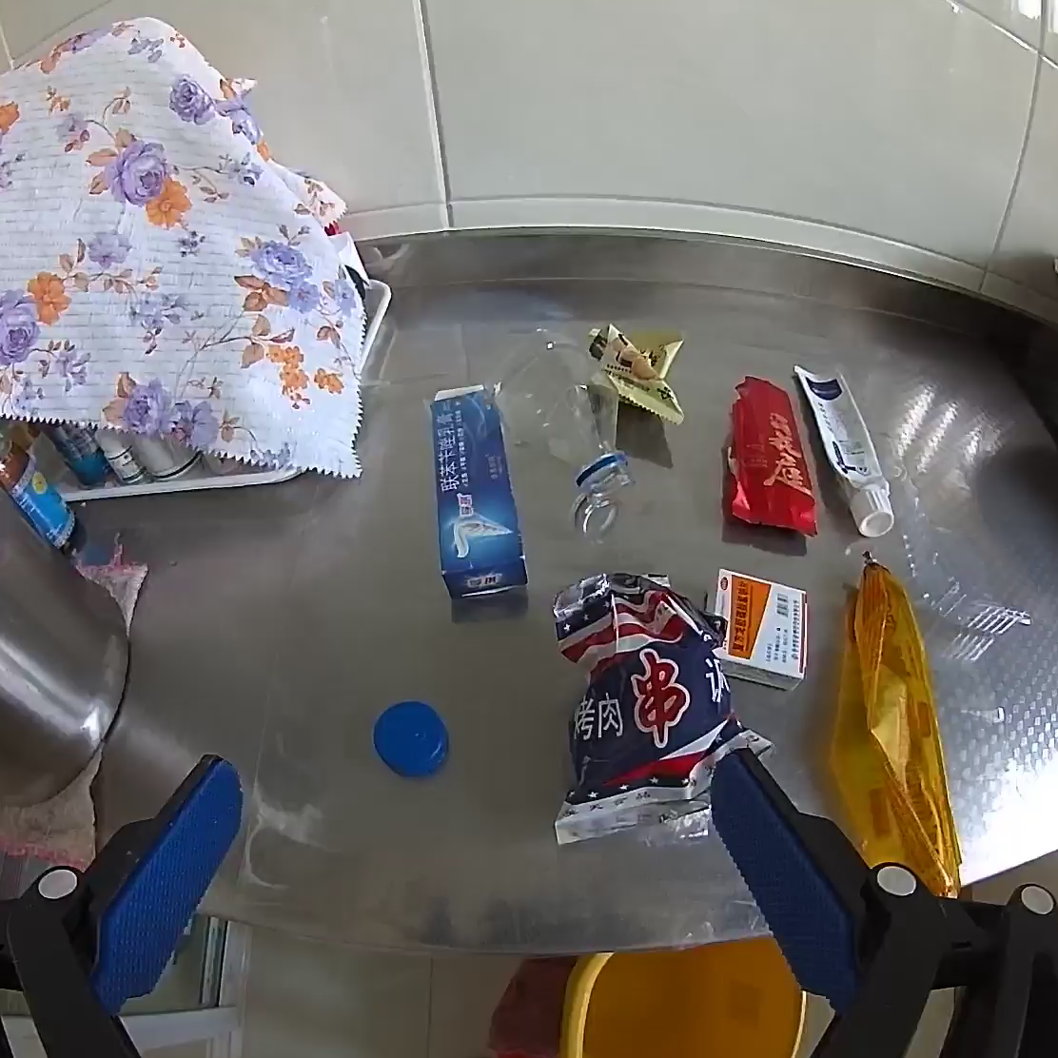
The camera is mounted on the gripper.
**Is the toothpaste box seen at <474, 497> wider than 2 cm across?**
yes

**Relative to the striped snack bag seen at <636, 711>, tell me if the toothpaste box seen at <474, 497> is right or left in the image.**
left

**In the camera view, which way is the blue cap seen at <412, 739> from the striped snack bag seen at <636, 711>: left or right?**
left

